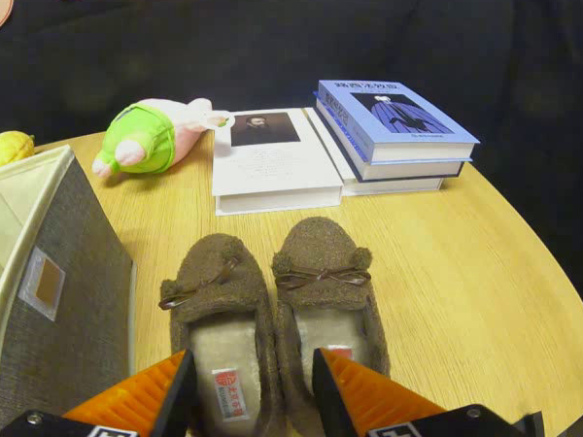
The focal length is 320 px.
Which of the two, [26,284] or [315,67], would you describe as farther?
[315,67]

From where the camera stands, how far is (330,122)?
1.620ft

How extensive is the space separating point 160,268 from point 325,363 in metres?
0.238

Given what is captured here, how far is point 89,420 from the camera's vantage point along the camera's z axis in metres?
0.066

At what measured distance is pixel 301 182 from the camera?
385 millimetres

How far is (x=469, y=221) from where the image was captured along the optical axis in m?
0.394

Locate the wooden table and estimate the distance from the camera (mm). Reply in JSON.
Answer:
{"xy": [479, 289], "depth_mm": 306}

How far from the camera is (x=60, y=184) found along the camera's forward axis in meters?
0.168

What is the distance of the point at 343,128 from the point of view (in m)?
0.433

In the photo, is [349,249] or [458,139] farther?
[458,139]

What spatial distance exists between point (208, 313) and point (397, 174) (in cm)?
30.9

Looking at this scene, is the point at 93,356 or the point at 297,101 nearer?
the point at 93,356

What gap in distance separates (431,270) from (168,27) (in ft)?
2.272

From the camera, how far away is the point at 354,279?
0.227 m

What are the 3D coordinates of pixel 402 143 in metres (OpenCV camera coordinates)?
(0.132, -0.100, 0.348)

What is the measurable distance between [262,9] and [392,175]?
19.46 inches

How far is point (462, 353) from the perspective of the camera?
24.6 cm

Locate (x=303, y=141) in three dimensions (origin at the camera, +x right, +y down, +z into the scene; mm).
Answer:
(20, -134, 469)
